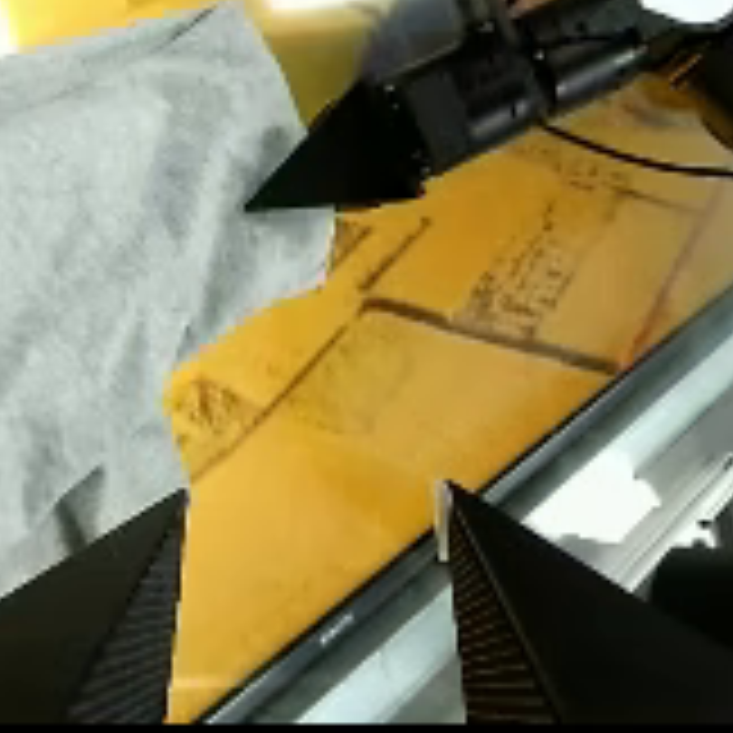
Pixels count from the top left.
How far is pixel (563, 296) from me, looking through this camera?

81.0 centimeters

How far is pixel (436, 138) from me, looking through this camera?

54.0 centimeters

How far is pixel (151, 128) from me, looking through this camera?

51.7 centimeters

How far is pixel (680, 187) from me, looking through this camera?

94.3 centimeters

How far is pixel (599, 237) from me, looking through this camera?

84.8 centimeters

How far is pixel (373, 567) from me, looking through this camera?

65.8 centimeters

